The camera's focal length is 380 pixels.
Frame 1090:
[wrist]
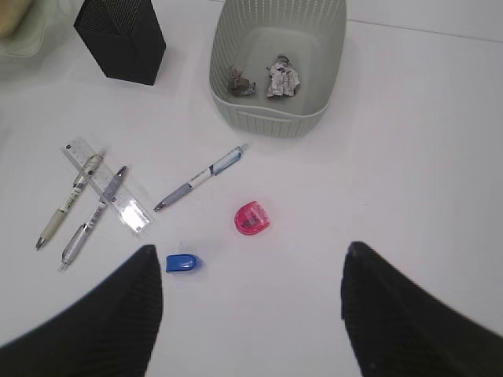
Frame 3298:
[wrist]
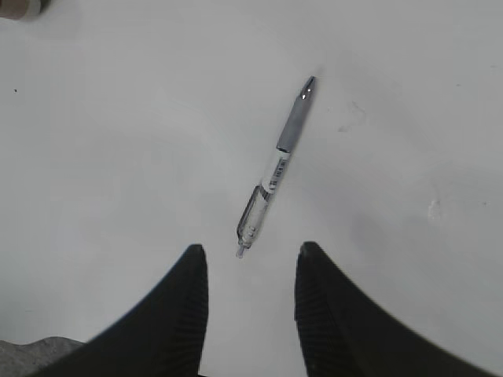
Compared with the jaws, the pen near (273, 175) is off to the right.
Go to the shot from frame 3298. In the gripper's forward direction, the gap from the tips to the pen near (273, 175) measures 0.163 metres.
